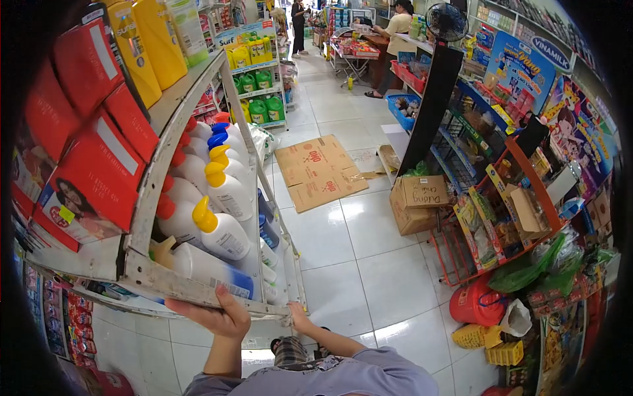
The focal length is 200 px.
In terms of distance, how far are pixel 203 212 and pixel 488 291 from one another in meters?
1.30

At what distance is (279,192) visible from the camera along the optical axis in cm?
160.4

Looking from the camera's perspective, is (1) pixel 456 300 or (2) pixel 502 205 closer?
(2) pixel 502 205

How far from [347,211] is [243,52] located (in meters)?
1.72

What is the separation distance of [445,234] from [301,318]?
1303 millimetres

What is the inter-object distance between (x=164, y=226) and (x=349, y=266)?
1.18 meters

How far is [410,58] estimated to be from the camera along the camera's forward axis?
3.106 ft

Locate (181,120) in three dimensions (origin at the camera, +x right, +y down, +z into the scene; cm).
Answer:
(-14.0, -8.2, 15.7)

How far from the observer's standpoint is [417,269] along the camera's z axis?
1.21 metres

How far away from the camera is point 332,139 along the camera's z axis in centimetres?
191.8

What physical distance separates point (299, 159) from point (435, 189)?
1137 mm

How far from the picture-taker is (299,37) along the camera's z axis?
3188 millimetres

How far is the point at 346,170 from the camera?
1680 millimetres

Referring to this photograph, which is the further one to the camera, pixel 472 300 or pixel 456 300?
pixel 456 300

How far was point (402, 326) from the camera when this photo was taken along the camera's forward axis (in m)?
1.03

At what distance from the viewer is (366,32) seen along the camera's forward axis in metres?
2.17

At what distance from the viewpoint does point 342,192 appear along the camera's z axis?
5.154 feet

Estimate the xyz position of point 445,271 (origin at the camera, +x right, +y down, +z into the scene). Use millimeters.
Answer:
(884, 489, 1153)

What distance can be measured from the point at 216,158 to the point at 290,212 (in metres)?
1.23

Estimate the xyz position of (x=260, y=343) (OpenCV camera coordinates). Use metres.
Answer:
(-0.374, 0.897, 0.999)
